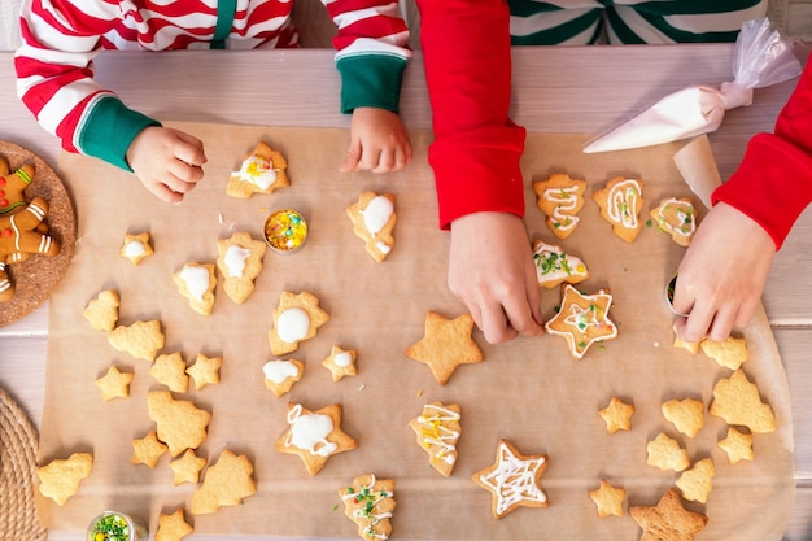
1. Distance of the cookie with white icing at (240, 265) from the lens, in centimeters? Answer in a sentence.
Relative to the camera, the cookie with white icing at (240, 265) sits at a depth of 90 cm.
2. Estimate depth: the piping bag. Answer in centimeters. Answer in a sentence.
The distance between the lens and the piping bag is 88 cm.
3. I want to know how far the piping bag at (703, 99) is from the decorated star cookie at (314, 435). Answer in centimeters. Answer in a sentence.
Going straight from the piping bag at (703, 99) to the decorated star cookie at (314, 435) covers 49 cm.
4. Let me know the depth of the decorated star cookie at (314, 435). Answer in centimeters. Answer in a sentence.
The distance from the camera to the decorated star cookie at (314, 435) is 87 cm.
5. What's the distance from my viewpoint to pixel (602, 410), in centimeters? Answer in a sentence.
From the lens, pixel (602, 410) is about 87 cm away.
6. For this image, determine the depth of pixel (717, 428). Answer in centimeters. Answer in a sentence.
From the lens, pixel (717, 428) is about 86 cm away.
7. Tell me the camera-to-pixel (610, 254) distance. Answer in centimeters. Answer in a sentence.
From where the picture was taken, pixel (610, 254) is about 90 cm away.
